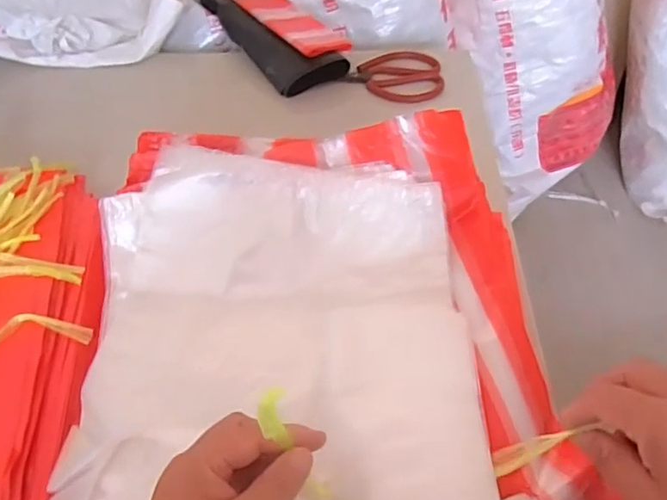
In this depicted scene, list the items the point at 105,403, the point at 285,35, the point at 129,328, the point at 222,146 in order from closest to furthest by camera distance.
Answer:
the point at 105,403 → the point at 129,328 → the point at 222,146 → the point at 285,35

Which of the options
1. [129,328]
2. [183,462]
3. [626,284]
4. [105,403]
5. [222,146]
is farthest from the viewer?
[626,284]

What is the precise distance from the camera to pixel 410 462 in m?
0.369

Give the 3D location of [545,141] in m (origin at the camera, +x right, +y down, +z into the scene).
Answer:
(0.412, -0.213, 1.135)

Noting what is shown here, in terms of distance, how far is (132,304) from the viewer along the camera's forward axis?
464 mm

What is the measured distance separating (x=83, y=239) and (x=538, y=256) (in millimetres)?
1020

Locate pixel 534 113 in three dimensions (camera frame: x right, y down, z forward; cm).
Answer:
(37.6, -25.8, 109.1)

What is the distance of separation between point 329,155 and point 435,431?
0.791ft

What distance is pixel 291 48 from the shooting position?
2.558 feet

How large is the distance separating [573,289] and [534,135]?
36.8 cm

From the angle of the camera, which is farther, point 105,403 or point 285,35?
point 285,35

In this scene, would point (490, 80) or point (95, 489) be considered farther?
point (490, 80)

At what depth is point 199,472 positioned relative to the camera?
0.302 meters

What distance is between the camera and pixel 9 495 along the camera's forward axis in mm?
435

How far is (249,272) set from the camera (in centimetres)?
47.2

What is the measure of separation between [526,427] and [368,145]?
25.1cm

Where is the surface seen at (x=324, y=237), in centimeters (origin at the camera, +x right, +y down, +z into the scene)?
(-0.8, -1.1, 47.5)

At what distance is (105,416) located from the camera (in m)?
0.401

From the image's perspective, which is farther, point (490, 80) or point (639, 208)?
point (639, 208)

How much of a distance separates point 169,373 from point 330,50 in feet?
1.749

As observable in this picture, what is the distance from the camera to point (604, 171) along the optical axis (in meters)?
1.312

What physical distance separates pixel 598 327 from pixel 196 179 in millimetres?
1053

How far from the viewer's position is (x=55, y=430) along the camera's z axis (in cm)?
48.5
